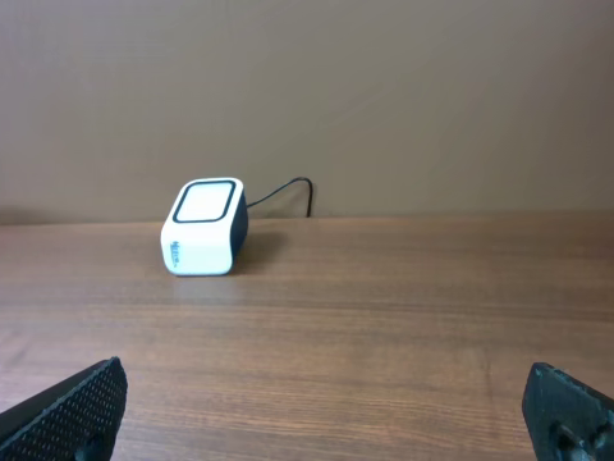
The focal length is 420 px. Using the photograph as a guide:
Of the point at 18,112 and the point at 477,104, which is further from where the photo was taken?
the point at 18,112

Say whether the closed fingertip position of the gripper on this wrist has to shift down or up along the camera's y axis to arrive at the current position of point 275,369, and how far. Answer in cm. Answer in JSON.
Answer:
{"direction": "down", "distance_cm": 8.6}

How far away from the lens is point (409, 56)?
0.520 m

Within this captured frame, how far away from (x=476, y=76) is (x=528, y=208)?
20.5cm

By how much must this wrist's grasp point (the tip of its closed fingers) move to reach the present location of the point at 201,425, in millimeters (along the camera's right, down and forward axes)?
(-83, 113, 221)

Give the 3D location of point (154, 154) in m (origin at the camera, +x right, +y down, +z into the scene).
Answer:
(-0.237, -0.119, 0.655)

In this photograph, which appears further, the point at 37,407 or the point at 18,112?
the point at 18,112

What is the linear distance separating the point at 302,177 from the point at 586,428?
0.570 metres

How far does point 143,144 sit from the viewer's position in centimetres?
65.0

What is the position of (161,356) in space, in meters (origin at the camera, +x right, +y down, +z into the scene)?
(-0.135, 0.118, 0.393)

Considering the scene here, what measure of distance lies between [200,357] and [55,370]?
13.5 cm

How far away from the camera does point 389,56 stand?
0.524m

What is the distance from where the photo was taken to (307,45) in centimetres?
53.7

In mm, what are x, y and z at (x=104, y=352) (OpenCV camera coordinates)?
(-196, 118, 409)

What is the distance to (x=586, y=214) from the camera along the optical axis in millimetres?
557

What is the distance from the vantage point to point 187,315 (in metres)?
0.448

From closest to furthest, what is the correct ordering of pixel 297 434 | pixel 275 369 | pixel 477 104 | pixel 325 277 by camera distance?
pixel 297 434 < pixel 275 369 < pixel 325 277 < pixel 477 104

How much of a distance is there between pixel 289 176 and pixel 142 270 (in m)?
0.245

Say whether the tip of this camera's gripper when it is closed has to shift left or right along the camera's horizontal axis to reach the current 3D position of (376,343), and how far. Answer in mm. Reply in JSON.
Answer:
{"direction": "right", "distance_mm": 60}

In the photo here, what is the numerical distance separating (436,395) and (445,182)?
0.350 metres

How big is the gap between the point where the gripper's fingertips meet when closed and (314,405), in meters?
0.248

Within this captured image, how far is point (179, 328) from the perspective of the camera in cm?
43.0

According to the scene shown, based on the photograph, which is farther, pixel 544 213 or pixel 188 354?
pixel 544 213

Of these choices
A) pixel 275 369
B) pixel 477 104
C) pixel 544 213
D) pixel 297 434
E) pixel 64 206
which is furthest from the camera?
pixel 64 206

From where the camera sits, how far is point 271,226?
635 mm

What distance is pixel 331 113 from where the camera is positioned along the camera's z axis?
0.573m

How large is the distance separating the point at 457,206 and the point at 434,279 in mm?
187
